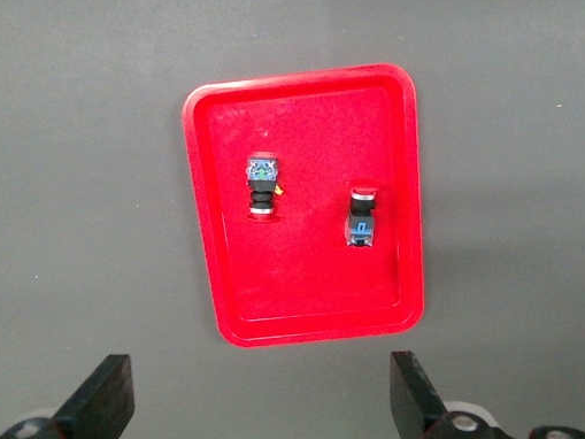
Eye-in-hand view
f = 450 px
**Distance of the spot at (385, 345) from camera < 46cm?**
No.

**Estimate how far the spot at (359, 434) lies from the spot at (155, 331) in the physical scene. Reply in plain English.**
They're about 33.0cm apart.

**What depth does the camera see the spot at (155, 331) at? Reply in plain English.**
It's roughly 60.6cm from the lens.

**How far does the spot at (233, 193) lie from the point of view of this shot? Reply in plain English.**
The spot at (233, 193) sits about 55.4cm away.

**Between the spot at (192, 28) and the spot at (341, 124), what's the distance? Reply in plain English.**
It comes to 20.5cm.

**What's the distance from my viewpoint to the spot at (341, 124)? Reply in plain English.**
Maybe 53.4cm.

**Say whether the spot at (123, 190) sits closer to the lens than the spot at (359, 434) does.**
Yes.

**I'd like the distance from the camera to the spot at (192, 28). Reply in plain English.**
Approximately 50.4cm.

